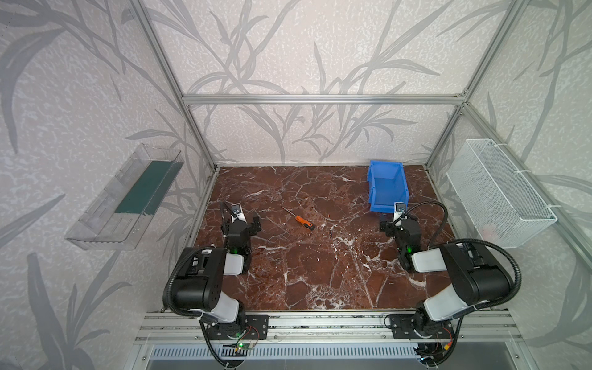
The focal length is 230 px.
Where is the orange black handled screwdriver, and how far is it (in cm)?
(305, 223), 97.9 cm
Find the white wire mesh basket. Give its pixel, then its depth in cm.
(502, 207), 65.6 cm
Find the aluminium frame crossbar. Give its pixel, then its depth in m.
(456, 99), 0.960 m
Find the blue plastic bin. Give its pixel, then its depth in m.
(387, 184), 1.148 m
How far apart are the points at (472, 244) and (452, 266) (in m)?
0.076
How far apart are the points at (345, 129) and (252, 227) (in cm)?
63.7
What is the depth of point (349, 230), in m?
0.991
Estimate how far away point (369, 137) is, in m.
1.153
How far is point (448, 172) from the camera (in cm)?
93.7
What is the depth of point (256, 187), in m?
1.150
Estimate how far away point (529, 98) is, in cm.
71.2
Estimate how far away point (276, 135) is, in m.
1.131
